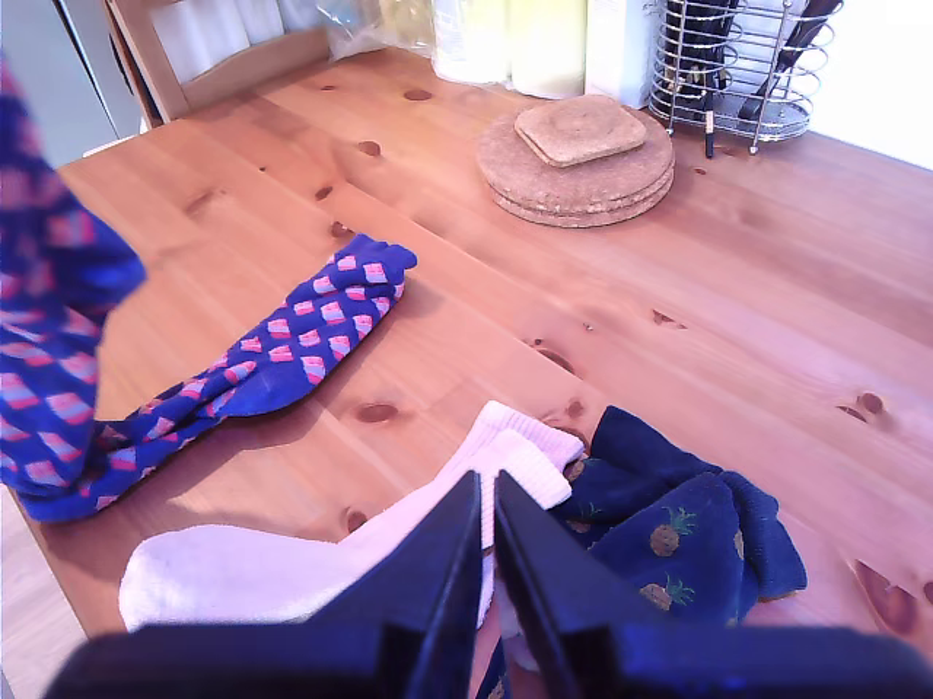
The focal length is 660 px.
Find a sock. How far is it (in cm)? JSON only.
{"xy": [198, 574], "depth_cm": 28.0}
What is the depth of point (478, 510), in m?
0.112
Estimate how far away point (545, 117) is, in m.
0.631
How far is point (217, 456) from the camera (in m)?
0.432
